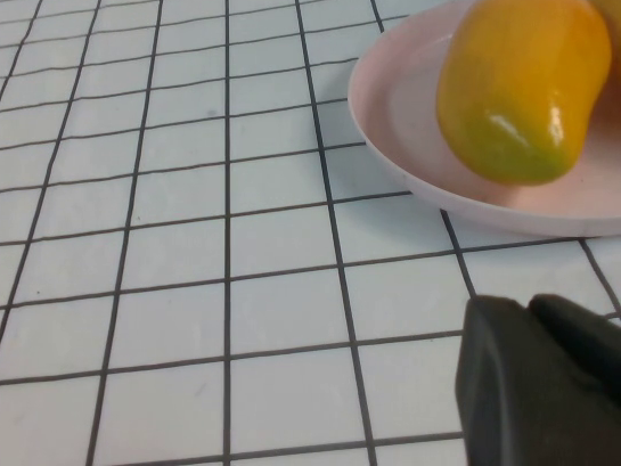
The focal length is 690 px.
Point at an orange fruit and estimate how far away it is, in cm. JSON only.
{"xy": [523, 80], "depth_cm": 26.2}
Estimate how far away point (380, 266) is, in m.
0.278
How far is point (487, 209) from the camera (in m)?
0.264
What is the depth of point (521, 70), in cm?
26.5
